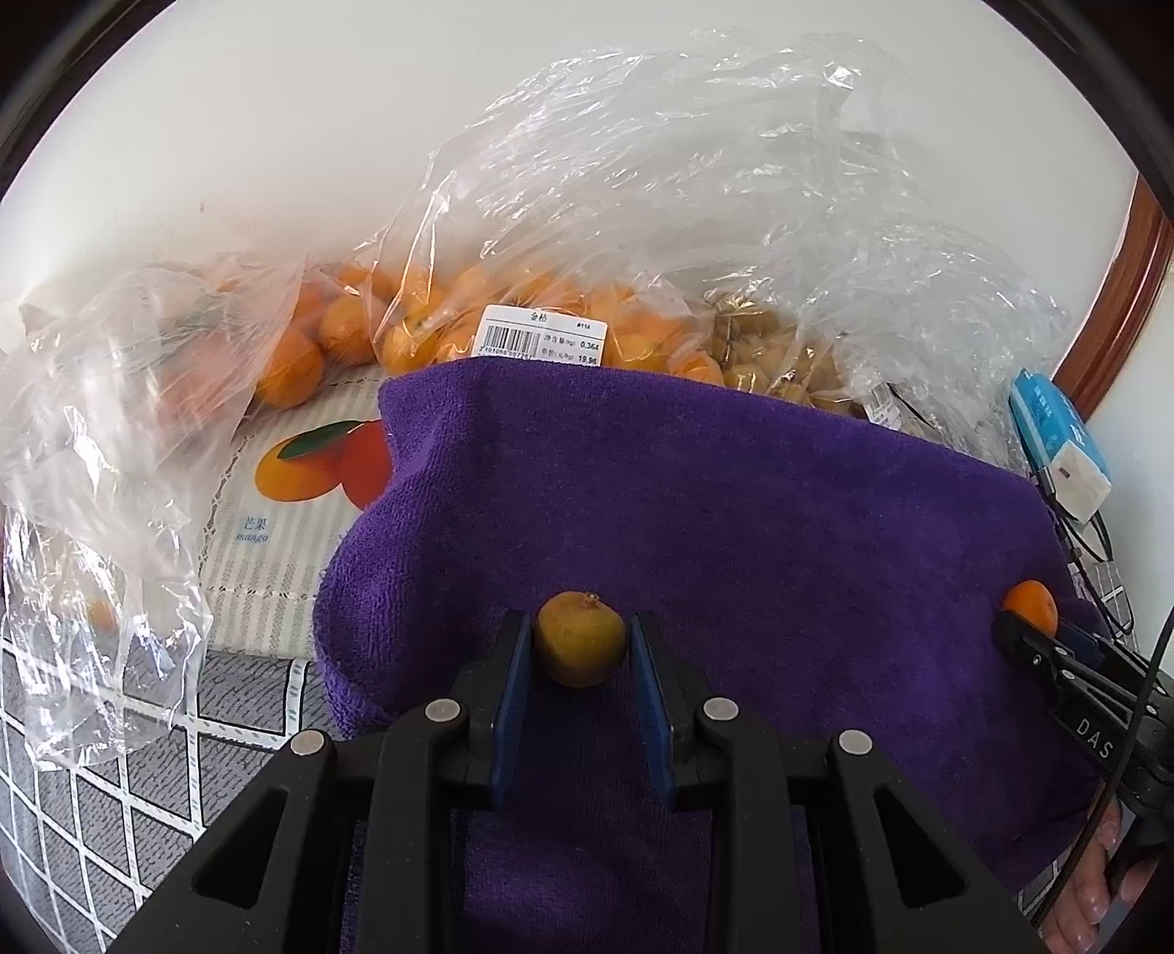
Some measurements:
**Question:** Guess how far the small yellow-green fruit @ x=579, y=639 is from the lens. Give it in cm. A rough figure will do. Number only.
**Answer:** 11

